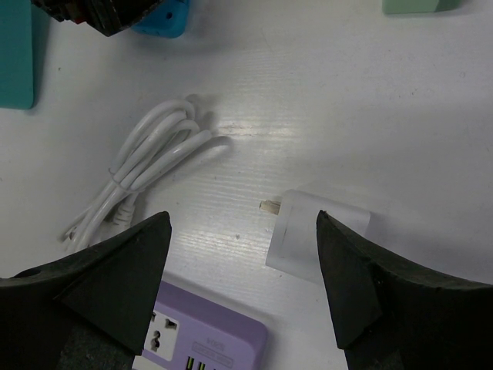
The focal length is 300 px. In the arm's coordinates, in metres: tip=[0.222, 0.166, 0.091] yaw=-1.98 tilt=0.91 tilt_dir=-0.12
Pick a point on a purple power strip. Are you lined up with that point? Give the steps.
Purple power strip: pixel (216, 338)
Spot straight below the gripper: (277, 209)
Error right in the image ≈ -0.042 m
Error up in the image ≈ -0.094 m
Image right, in the arm's axes = (cos(yaw), sin(yaw)) = (cos(-1.98), sin(-1.98)) = (-0.398, -0.917)
Image up, in the arm's axes = (-sin(yaw), cos(yaw)) = (0.917, -0.398)
Move = error right × image right + error up × image up = -0.042 × (-0.398, -0.917) + (-0.094) × (0.917, -0.398) = (-0.069, 0.076) m
Target = tip + move = (0.222, 0.166) + (-0.069, 0.076) = (0.153, 0.242) m
Distance to move = √((-0.069)² + 0.076²) = 0.103 m
Lined up (within 0.02 m)? 0.103 ≥ 0.02, so no
